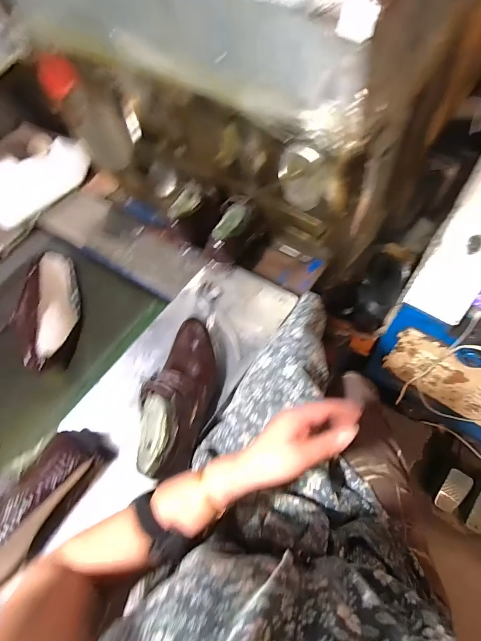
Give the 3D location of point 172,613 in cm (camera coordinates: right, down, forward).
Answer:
(-4.5, 20.1, 22.6)

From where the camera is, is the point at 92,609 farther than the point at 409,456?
No

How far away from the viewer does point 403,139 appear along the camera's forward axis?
0.631 metres

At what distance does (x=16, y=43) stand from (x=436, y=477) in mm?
1623

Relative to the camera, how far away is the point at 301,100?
48.1cm

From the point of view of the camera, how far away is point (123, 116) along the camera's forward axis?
79.8cm

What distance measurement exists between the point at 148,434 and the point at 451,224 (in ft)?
2.440

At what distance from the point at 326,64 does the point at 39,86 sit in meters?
0.668

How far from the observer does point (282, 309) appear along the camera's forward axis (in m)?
0.677

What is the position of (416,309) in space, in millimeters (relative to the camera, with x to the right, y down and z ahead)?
(433, -24, 778)

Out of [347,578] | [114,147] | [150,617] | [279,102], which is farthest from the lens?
[114,147]

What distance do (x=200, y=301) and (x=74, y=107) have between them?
1.787 feet

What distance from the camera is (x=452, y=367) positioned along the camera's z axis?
0.836 meters

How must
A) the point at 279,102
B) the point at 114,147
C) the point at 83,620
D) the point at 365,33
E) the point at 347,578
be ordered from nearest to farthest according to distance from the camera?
the point at 347,578 → the point at 83,620 → the point at 365,33 → the point at 279,102 → the point at 114,147

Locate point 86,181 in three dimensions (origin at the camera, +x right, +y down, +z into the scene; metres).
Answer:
(-0.410, -0.377, 0.992)

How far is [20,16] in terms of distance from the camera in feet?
2.349

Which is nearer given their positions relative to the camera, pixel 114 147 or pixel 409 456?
pixel 114 147

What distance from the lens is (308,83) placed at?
45.1 centimetres

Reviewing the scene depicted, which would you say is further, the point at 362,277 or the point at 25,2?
the point at 362,277

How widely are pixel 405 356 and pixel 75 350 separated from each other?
0.853 meters

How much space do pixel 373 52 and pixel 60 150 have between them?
0.813m

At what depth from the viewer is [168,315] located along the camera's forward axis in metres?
0.700

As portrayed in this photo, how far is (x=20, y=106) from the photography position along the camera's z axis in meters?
0.848
